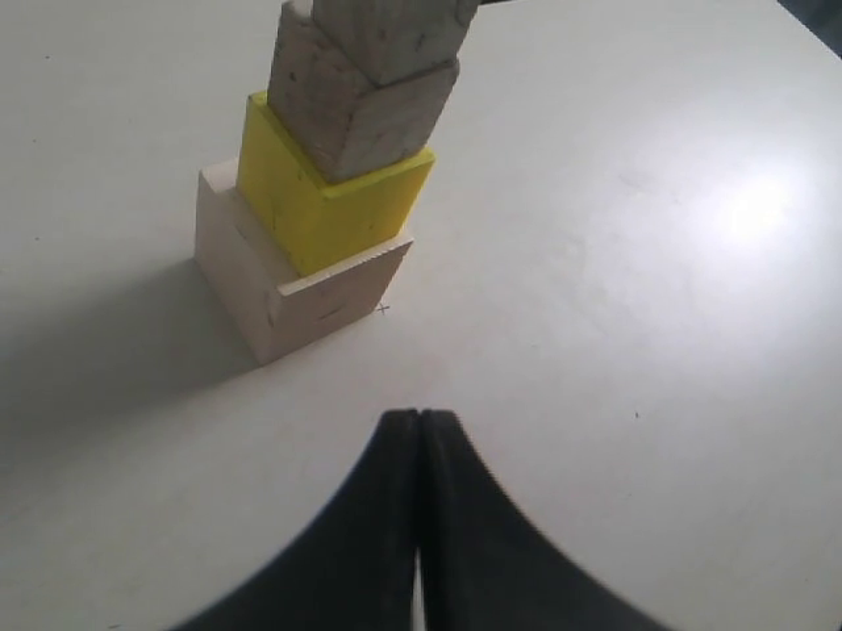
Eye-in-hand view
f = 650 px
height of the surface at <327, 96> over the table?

18 cm.

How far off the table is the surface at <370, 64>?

20 cm.

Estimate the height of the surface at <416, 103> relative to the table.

18 cm.

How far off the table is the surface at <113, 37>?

0 cm.

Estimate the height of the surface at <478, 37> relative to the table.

0 cm.

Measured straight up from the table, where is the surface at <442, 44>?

21 cm.

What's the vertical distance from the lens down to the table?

34 cm.

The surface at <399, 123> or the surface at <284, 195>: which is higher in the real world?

The surface at <399, 123>.

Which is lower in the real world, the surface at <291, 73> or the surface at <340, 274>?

The surface at <340, 274>.

